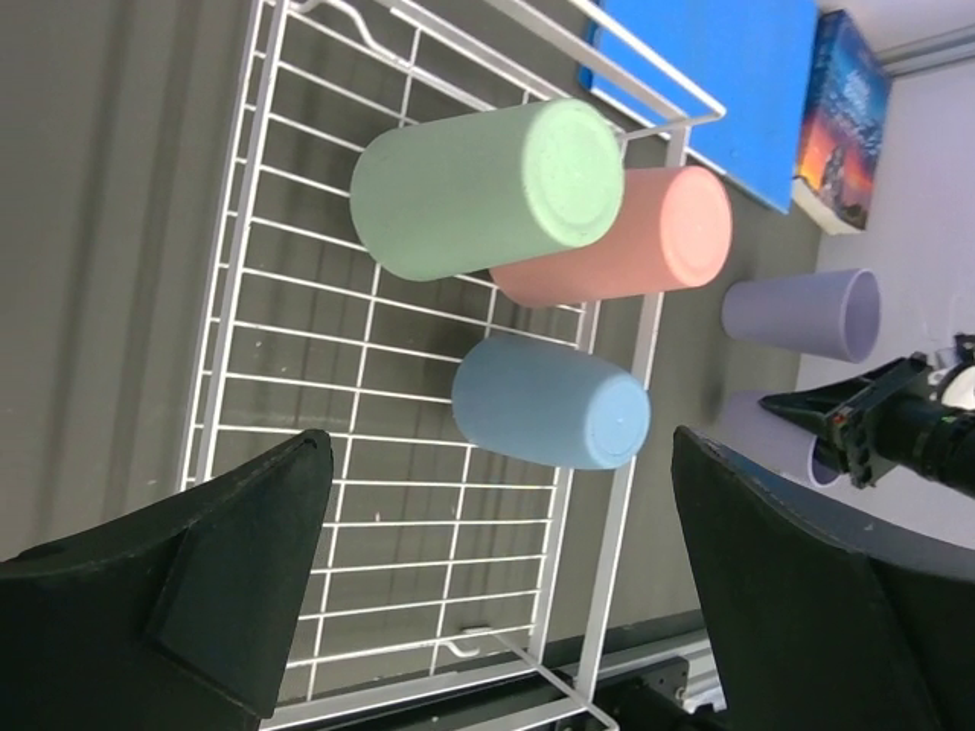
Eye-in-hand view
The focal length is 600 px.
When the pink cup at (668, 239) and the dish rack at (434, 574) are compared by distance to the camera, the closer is the pink cup.
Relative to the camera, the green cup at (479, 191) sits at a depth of 0.248 m.
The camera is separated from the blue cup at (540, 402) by 0.320 m.
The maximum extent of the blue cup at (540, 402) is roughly 0.120 m.
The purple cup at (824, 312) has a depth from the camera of 0.527 m.
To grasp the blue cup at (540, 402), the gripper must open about 0.067 m.
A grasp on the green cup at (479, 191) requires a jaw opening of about 0.067 m.
